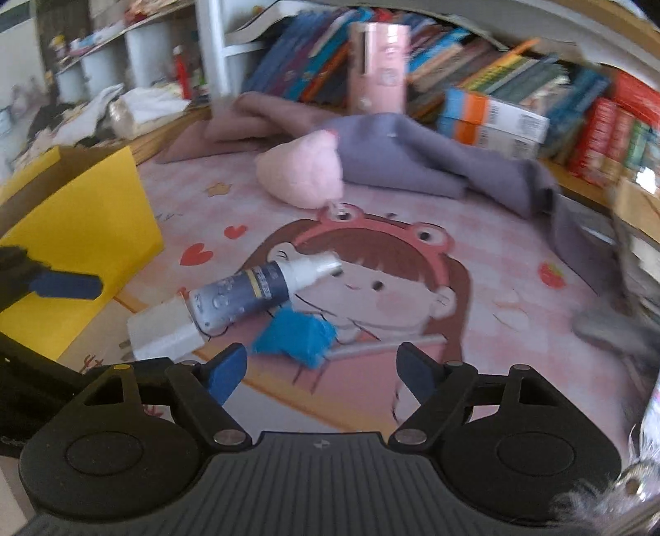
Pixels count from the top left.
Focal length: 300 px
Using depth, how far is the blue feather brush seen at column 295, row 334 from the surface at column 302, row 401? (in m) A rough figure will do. about 0.04 m
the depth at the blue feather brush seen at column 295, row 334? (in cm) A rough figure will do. about 19 cm
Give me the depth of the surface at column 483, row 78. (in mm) about 331 mm
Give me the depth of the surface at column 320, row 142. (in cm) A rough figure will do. about 29 cm
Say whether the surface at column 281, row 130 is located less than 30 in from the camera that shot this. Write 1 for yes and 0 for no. 1
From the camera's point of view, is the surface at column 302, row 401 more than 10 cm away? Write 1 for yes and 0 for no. 1
